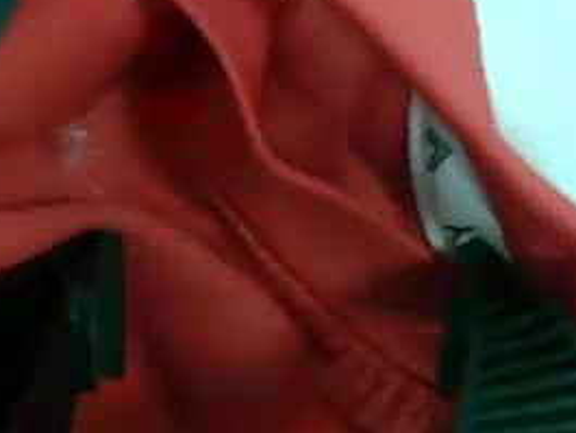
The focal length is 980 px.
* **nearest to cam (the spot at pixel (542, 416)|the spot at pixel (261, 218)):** The spot at pixel (542, 416)
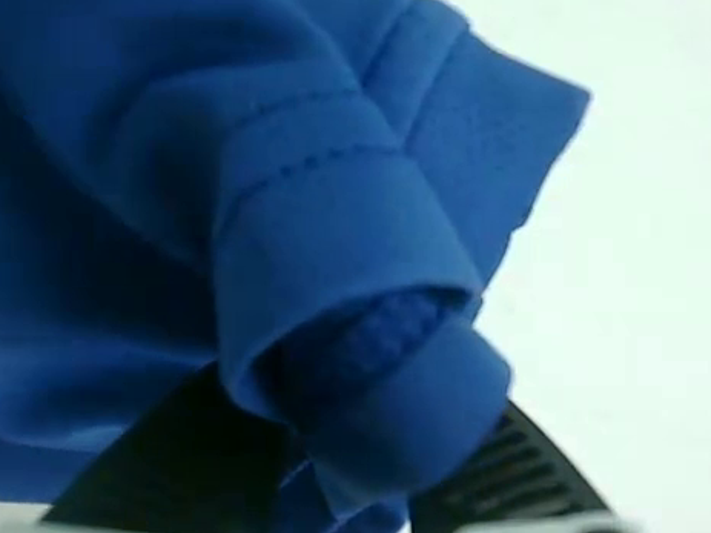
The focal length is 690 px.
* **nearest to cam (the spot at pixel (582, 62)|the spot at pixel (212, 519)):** The spot at pixel (212, 519)
